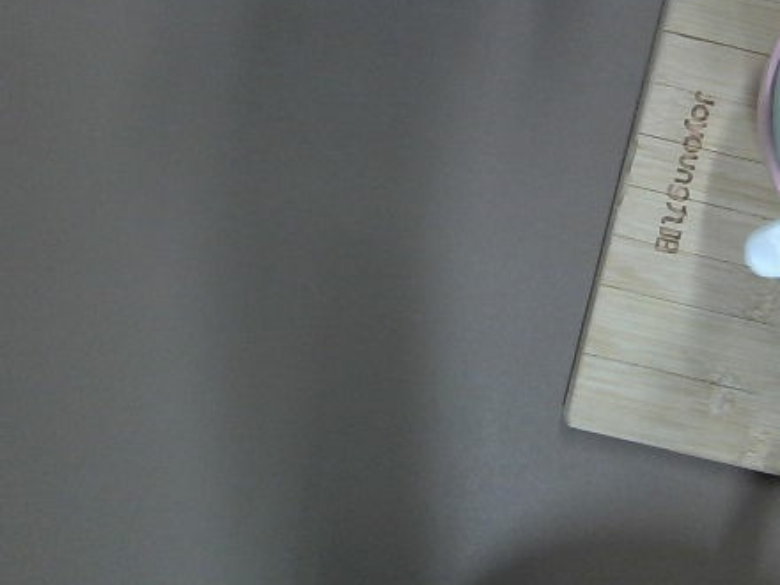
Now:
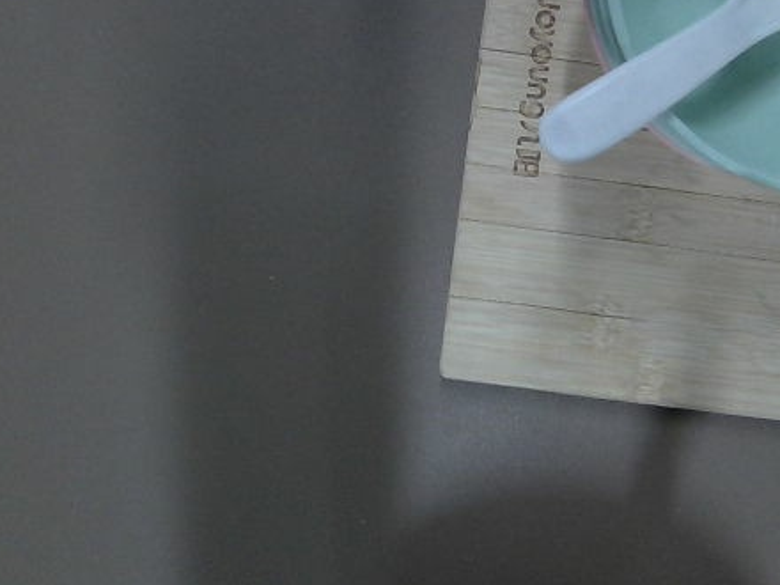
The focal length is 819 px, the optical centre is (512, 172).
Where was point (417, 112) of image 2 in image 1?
[569, 182]
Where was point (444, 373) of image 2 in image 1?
[570, 422]
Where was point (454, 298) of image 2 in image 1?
[588, 356]
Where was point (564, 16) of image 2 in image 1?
[718, 112]
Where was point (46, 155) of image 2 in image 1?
[227, 185]
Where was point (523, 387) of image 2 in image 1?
[641, 442]
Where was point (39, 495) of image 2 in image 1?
[183, 495]
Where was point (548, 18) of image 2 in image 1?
[703, 112]
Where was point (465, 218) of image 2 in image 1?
[606, 284]
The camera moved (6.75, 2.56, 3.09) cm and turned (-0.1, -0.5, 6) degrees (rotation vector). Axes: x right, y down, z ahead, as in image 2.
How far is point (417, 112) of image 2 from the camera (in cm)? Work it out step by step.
Match in image 1: (569, 182)
Lens distortion: small
Corrected for the turn = (569, 182) rotated by (0.1, 0.5, -6) degrees = (577, 174)
Parallax in x = 577 - 417 = 160 px
Pixels from centre = 577 - 512 = 65 px
Depth = (focal length * move right - pixels from centre * move ahead) / parallax = (819 * 6.75 - 65 * 3.09) / 160 = (5528.25 - 200.85) / 160 = 5327.4 / 160 = 33.3 cm
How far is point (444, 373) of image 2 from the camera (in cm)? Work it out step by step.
Match in image 1: (570, 422)
Lens distortion: small
Corrected for the turn = (570, 422) rotated by (0.1, 0.5, -6) degrees = (603, 413)
Parallax in x = 603 - 444 = 159 px
Pixels from centre = 603 - 512 = 91 px
Depth = (focal length * move right - pixels from centre * move ahead) / parallax = (819 * 6.75 - 91 * 3.09) / 159 = (5528.25 - 281.19) / 159 = 5247.06 / 159 = 33.0 cm
